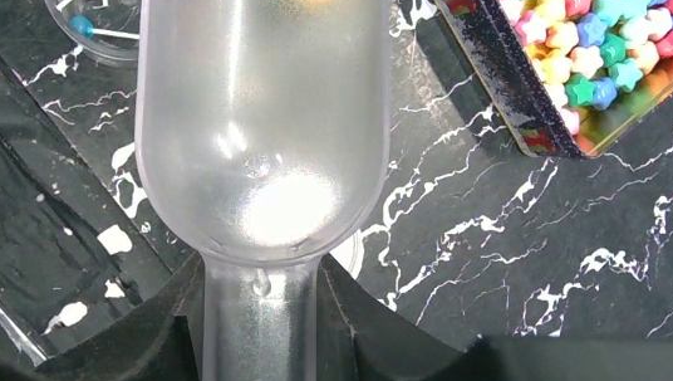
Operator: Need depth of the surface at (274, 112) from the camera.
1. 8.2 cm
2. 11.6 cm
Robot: 2.
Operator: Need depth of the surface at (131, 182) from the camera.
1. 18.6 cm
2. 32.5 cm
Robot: 2.
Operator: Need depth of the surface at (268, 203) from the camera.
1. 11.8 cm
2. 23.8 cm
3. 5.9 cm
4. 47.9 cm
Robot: 1.
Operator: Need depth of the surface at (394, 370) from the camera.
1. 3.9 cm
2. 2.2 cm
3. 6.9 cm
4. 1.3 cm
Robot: 3.
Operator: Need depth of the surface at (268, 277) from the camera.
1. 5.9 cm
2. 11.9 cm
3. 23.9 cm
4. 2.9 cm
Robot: 2.
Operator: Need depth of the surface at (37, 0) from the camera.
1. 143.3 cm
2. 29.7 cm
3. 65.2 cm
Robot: 2.
